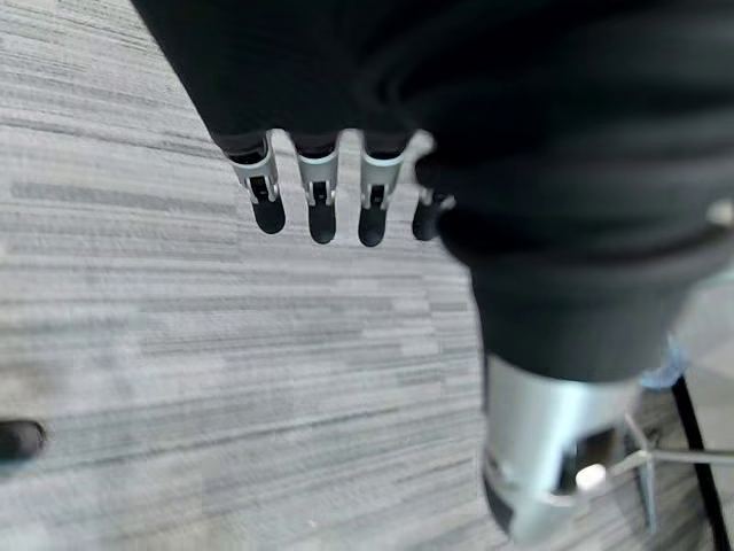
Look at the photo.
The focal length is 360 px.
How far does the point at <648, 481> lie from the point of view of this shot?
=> 105 cm or so.
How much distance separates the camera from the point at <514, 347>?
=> That's 7 cm.
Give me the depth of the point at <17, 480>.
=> 44 cm, roughly.
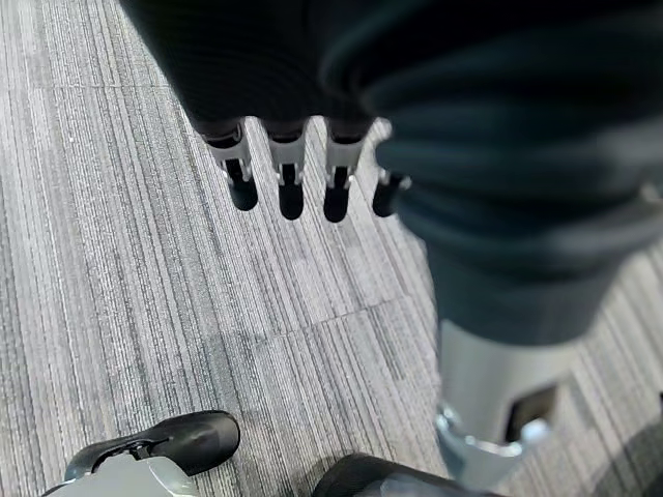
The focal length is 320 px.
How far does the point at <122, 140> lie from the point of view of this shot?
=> 47 cm or so.
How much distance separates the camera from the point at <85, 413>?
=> That's 38 cm.
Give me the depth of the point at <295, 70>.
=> 7 cm, roughly.
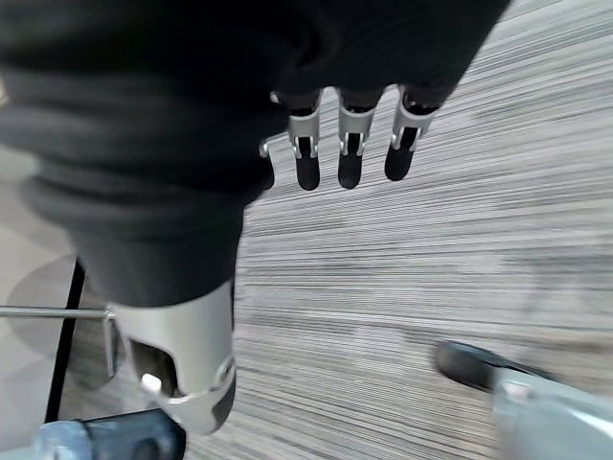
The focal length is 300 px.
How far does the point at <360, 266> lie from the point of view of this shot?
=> 66 cm or so.
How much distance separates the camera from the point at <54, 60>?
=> That's 4 cm.
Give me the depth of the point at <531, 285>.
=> 50 cm, roughly.
